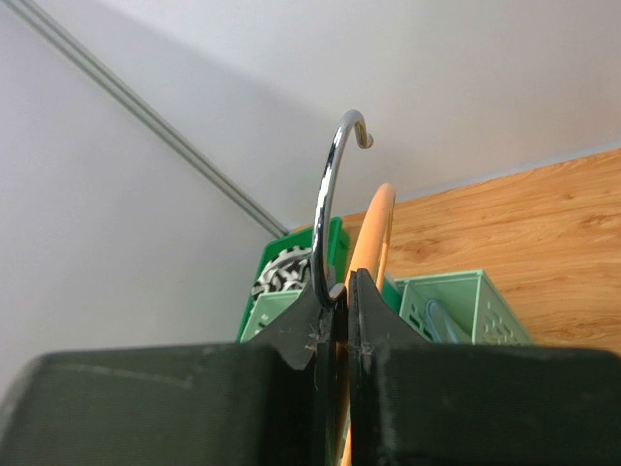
- Compute the depth of the point at x=270, y=277 in camera coordinates. Give it in cm. Roughly is fine. Spell it out.
- Ninety centimetres.
- When you look at this picture and think about how far things are from the camera, which would you say is nearer, the point at x=369, y=339 or the point at x=234, y=165?
- The point at x=369, y=339.
- the camera and the point at x=497, y=190 less than 40 centimetres apart? (Y/N)
- N.
- Let me know whether the point at x=245, y=239 is farther from the camera than 200 centimetres. (Y/N)
- N.
- From the point at x=497, y=190, how far is the point at x=234, y=165 in cm? Roughly is fine. Spell it out.
- Sixty-three centimetres.
- Looking at this photo, what's the depth of the point at x=610, y=197 in cm? Roughly is fine. Spell it out.
- Sixty-three centimetres.
